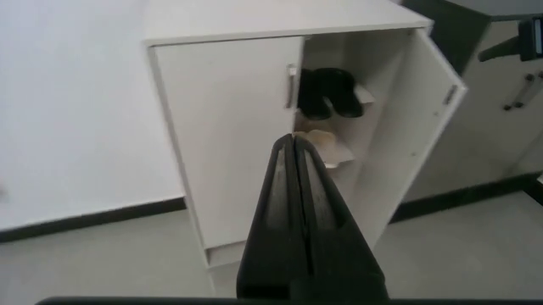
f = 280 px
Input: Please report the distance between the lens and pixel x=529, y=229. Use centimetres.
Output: 115.6 cm
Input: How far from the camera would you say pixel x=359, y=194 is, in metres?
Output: 0.903 m
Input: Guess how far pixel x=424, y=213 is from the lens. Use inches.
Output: 44.9 in
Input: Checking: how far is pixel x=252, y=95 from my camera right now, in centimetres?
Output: 50.2 cm
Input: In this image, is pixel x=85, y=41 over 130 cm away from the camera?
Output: no
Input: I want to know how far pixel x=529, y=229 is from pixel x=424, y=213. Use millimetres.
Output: 464 mm
